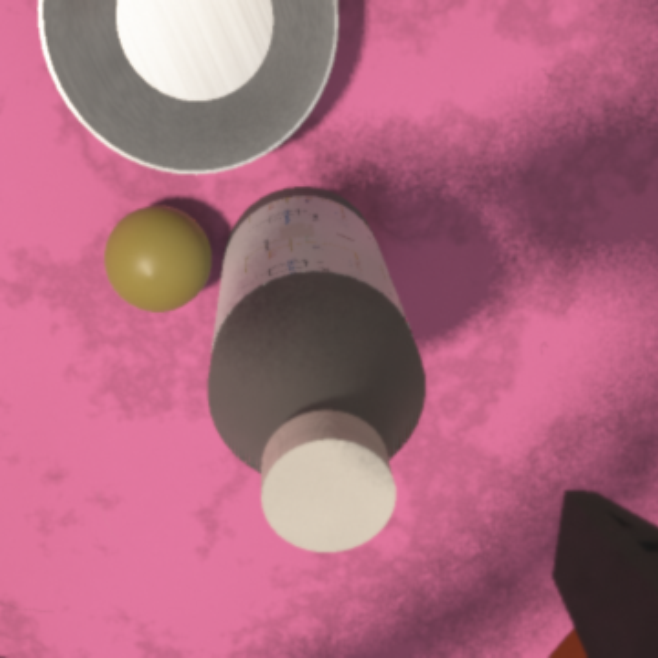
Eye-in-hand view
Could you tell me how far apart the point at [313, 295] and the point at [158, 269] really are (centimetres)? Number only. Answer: 9
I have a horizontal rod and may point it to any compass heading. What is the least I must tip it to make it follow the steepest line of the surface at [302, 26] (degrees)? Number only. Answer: 50
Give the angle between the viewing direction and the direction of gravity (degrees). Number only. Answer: 24
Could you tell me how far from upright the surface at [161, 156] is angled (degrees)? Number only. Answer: 28
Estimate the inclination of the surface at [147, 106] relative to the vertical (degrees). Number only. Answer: 43
